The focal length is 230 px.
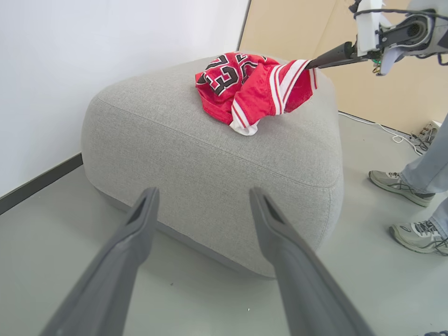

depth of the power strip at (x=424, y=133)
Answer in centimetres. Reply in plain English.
162.6 centimeters or so.
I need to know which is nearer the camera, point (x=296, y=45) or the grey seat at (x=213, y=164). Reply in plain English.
Closer: the grey seat at (x=213, y=164)
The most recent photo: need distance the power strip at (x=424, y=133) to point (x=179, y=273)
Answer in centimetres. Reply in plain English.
Approximately 190.6 centimeters.
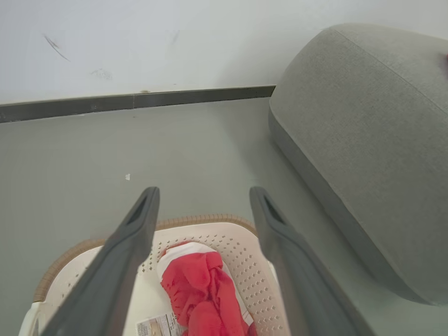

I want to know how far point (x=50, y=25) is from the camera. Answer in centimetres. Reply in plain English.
It's roughly 40.2 centimeters from the lens.
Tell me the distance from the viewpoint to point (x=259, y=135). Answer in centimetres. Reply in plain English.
Around 71.7 centimeters.
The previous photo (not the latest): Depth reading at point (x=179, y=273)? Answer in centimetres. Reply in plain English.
Roughly 53.9 centimeters.
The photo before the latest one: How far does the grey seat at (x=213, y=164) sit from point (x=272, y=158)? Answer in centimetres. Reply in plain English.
Roughly 9.7 centimeters in a straight line.
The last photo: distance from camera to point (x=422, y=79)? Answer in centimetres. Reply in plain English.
Depth: 36.1 centimeters.
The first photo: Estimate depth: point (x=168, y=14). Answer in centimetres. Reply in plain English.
Maybe 83.9 centimeters.
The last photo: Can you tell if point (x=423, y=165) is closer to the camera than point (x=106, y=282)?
No.
